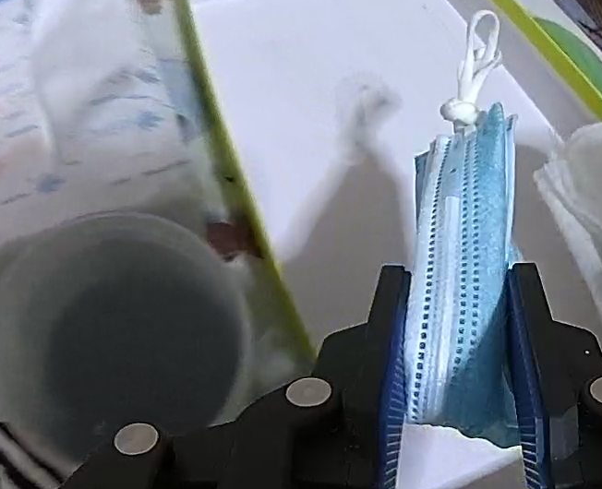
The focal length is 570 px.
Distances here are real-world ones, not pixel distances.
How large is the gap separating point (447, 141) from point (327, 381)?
0.244ft

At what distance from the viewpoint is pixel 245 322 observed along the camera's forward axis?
0.134m

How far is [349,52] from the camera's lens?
26.6 centimetres

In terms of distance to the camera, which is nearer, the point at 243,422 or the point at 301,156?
the point at 243,422

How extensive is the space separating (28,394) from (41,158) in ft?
0.200

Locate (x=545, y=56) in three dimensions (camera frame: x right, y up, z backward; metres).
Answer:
(0.111, 0.086, -0.235)

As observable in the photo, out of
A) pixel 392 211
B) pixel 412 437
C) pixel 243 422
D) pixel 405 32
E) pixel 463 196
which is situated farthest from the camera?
pixel 405 32

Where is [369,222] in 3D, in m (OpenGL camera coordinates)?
(0.026, 0.008, -0.216)

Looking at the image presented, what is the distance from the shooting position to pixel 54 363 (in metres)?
0.126

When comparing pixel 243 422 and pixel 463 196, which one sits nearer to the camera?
pixel 243 422

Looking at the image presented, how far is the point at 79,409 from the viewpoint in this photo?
0.121 m

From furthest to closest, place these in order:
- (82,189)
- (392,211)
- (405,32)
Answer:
1. (405,32)
2. (392,211)
3. (82,189)

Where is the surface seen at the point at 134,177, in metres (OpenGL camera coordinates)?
(-0.046, 0.016, -0.150)

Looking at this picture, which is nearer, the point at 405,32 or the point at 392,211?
the point at 392,211

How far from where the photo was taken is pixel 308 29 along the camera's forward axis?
0.273 meters

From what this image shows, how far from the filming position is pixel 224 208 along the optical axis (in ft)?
0.719

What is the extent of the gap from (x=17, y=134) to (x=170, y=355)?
74 millimetres

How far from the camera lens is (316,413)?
0.263ft

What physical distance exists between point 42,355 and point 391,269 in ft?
0.281

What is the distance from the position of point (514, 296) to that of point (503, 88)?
0.605ft

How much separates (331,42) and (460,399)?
8.29 inches

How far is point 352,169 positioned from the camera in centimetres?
22.8

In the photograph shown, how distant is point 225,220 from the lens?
21.7cm
